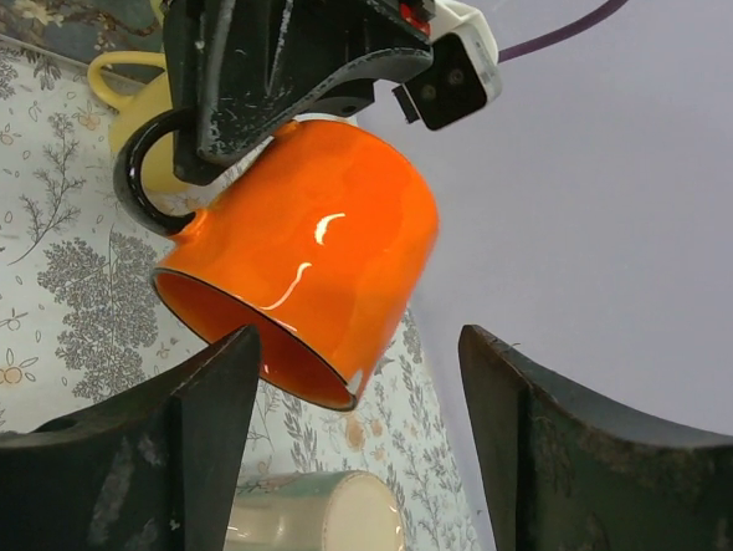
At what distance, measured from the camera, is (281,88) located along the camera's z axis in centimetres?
17.1

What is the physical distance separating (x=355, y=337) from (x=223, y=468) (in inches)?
2.28

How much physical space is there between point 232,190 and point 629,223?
49.1 centimetres

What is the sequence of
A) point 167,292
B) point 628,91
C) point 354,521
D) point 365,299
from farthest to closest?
point 628,91
point 354,521
point 167,292
point 365,299

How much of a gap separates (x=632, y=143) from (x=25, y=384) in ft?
1.922

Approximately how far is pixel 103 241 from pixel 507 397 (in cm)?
34.6

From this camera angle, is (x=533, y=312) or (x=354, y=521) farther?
(x=533, y=312)

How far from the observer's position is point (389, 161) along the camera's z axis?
0.570 feet

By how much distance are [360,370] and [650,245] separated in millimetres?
472

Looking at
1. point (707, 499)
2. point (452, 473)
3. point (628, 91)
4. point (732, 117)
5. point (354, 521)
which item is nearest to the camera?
point (707, 499)

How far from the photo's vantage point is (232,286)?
0.468 feet

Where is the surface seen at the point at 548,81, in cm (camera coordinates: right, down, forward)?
(21.6, -23.0, 57.8)

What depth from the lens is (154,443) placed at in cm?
7.6

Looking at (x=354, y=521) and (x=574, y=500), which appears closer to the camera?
(x=574, y=500)

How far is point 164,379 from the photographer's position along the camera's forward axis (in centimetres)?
9.9

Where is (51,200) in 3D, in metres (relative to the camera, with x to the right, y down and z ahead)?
(-0.223, -0.053, 0.339)

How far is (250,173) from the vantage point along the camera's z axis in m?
0.168

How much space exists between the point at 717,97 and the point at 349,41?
461 mm

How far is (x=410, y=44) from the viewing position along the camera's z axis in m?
0.211

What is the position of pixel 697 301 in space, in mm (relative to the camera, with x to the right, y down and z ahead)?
(334, 26, 489)

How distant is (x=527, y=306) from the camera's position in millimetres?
591

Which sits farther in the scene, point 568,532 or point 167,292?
point 167,292

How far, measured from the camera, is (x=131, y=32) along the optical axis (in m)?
0.439
